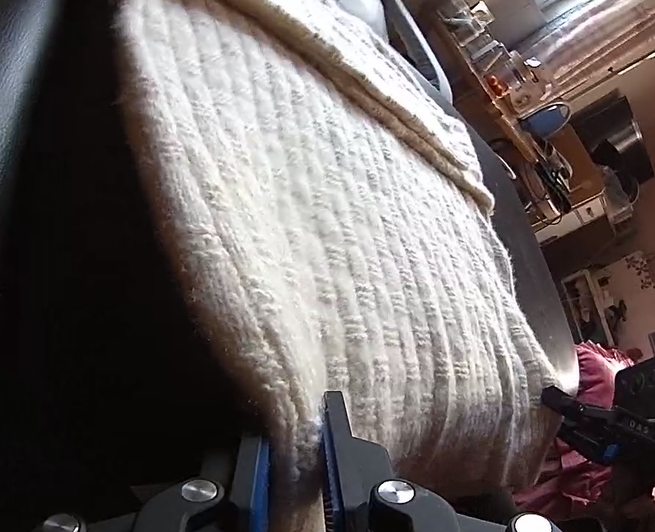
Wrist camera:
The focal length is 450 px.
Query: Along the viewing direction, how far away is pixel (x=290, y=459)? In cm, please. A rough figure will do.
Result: 11 centimeters
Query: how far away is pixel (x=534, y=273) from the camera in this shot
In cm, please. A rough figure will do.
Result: 70 centimeters
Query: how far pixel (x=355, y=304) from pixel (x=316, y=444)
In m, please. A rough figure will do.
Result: 0.08 meters
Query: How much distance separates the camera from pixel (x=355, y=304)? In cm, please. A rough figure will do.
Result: 19 centimeters
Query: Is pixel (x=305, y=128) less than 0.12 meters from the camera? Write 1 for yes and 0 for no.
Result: 0
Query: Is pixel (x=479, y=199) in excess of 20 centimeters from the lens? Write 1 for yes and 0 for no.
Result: 1
